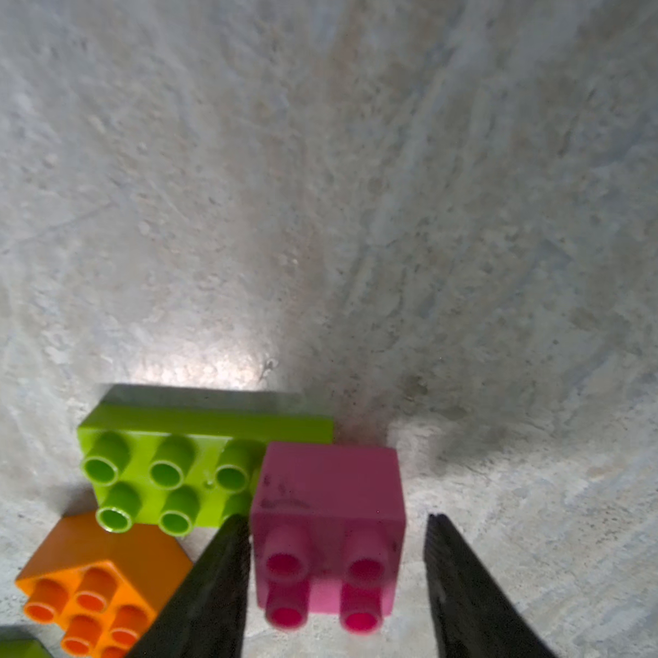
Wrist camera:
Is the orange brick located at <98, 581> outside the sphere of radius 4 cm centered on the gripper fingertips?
Yes.
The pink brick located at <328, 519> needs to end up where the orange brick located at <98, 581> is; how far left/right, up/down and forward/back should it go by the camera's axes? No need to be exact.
6 cm left / 3 cm down / 2 cm forward.
